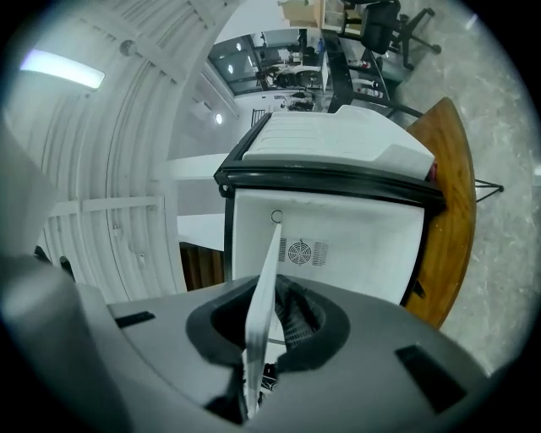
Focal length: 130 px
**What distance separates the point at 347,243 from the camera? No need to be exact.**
Around 17 in

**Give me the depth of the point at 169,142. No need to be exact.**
Around 51 in

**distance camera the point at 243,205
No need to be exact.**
Around 11 in

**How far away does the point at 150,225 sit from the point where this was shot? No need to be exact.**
Around 57 in

